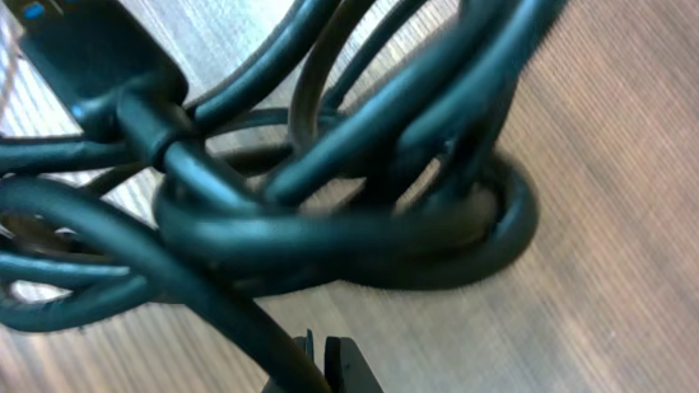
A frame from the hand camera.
> Give me the depth of the spot at pixel (364, 382). Answer in centimetres.
7.0
> What distance separates the spot at pixel (430, 73) from the camera? Answer in centimetres.
5.8
> Can you tell how much farther the camera is from the spot at pixel (392, 42) than from the spot at pixel (9, 196)? Answer in centimetres.
14.6
> Which sits in front relative to the camera, the spot at pixel (392, 3) or the spot at pixel (168, 130)?
spot at pixel (168, 130)
